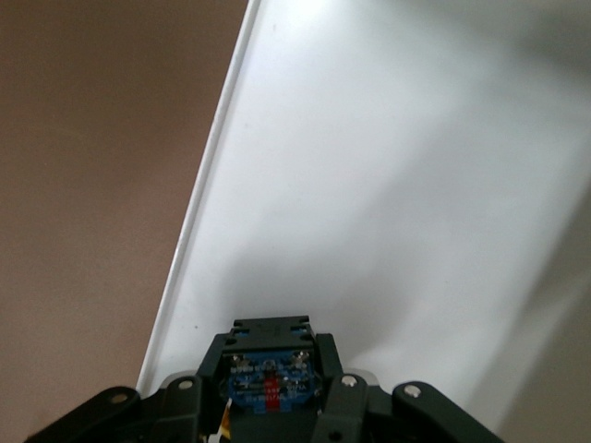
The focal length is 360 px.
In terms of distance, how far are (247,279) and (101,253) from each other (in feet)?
0.72

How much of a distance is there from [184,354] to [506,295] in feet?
0.51

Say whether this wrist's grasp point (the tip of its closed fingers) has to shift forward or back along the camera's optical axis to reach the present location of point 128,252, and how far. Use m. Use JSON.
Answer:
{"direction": "forward", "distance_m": 0.153}

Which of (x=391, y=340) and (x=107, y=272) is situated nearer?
(x=391, y=340)

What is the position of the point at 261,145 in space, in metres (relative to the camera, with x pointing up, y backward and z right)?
(0.032, -0.149, -0.015)

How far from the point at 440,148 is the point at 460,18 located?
5.0cm

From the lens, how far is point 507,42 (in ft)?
0.46

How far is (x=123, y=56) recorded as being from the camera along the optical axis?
0.917 ft

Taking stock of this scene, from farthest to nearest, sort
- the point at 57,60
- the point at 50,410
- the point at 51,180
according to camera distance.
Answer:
the point at 50,410 → the point at 51,180 → the point at 57,60

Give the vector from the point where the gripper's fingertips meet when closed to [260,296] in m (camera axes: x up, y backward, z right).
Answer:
(0.026, 0.000, -0.006)

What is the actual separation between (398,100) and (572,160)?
3.15 inches

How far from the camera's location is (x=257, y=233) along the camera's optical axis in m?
0.16

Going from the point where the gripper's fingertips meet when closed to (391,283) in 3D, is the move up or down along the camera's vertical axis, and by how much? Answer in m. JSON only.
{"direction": "up", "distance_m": 0.032}

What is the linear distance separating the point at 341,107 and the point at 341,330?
0.10m

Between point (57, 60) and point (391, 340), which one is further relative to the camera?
point (57, 60)

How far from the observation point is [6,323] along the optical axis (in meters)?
0.34

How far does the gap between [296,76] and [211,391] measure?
123mm

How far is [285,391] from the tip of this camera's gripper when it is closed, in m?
0.04

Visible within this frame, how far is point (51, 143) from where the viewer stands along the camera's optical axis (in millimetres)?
296

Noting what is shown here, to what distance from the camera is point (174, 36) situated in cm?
27.8

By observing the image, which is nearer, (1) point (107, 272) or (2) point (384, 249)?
(2) point (384, 249)

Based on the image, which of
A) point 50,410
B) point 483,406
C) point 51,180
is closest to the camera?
point 483,406

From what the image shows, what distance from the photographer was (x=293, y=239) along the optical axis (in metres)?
0.16

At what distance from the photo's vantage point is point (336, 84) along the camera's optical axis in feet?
0.47

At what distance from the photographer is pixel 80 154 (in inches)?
11.71

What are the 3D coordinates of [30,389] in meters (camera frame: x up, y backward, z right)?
(-0.167, -0.353, -0.267)

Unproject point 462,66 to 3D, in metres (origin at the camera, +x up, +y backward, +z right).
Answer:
(0.063, -0.142, 0.066)
